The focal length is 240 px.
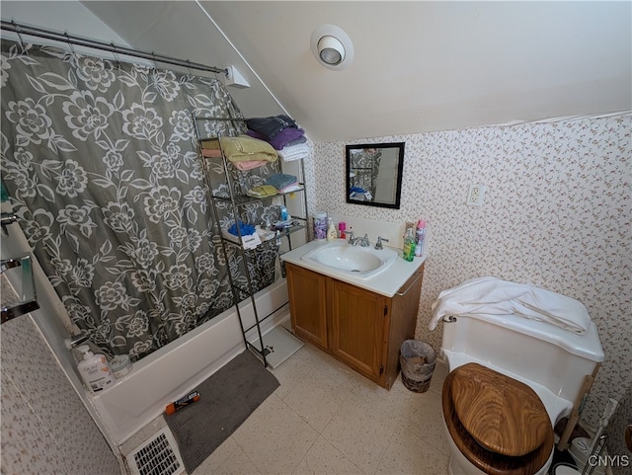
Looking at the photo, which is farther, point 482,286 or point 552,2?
point 482,286

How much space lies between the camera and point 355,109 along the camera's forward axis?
135 cm

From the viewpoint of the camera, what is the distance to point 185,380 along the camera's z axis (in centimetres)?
156

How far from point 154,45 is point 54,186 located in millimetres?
981

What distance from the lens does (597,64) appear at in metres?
0.80

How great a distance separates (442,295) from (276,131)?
1.35 metres

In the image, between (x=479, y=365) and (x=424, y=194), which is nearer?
(x=479, y=365)

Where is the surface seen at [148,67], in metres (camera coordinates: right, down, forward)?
(-0.83, -0.85, 1.18)

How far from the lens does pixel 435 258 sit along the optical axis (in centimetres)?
153

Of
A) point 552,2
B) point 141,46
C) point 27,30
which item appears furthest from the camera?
point 141,46

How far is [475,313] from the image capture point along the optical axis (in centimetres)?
120

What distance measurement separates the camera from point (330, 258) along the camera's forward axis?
1.72 metres

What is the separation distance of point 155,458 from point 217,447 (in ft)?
1.05

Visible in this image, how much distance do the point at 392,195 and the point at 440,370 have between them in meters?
1.29

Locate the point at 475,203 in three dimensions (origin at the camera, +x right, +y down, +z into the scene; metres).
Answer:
(0.88, -0.19, 1.31)

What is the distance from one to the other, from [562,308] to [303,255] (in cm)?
136

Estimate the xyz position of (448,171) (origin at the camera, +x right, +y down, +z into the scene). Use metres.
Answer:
(0.76, -0.38, 1.34)

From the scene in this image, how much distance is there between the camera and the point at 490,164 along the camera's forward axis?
48.0 inches

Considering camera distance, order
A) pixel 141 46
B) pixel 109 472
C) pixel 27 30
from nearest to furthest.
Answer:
1. pixel 27 30
2. pixel 109 472
3. pixel 141 46

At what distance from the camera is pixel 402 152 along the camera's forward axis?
146 cm

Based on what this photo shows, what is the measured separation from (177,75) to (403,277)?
164 centimetres

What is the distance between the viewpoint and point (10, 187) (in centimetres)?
93

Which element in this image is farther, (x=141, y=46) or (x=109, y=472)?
(x=141, y=46)
